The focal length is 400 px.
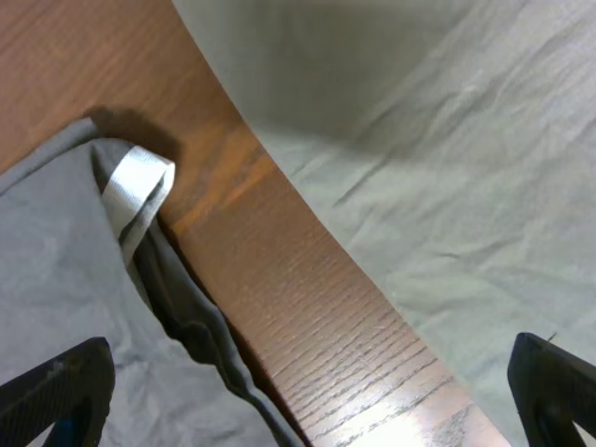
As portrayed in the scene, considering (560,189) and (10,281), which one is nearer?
(560,189)

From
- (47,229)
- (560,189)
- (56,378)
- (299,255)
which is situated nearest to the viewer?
(56,378)

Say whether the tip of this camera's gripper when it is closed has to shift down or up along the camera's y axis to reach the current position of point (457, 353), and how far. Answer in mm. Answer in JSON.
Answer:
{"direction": "down", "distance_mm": 39}

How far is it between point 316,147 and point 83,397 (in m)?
0.178

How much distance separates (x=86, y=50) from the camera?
27.4cm

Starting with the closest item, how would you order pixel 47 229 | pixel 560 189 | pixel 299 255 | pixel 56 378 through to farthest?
pixel 56 378, pixel 560 189, pixel 299 255, pixel 47 229

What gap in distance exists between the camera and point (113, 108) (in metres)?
0.271

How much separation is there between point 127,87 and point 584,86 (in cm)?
26.6

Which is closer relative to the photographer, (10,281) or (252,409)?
(252,409)

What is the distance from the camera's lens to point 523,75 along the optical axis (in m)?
0.197

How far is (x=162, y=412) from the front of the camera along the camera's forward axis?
0.871ft

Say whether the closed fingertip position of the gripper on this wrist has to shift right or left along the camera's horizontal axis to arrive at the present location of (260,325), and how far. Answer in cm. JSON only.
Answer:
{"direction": "left", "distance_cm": 2.6}

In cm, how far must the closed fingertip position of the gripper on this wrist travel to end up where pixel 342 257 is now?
14.9

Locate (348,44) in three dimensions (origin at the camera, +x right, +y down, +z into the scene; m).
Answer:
(0.028, -0.101, 0.224)

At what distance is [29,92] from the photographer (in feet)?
0.933

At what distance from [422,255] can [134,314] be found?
18.4cm

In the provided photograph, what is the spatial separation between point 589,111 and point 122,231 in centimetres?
27.4

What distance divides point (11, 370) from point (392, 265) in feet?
0.891

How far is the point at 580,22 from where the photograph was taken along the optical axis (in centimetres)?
18.6

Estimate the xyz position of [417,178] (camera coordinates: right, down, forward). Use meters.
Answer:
(0.066, -0.025, 0.220)

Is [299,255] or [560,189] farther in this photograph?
[299,255]

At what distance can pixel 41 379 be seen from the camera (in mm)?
75

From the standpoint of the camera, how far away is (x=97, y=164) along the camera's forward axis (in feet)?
0.843

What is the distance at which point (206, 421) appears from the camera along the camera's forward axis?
0.261 metres

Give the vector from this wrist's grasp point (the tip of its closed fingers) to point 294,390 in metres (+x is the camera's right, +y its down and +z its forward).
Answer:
(-0.004, 0.069, 0.154)

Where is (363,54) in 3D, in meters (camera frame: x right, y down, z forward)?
(0.036, -0.094, 0.221)

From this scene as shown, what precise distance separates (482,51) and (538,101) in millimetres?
38
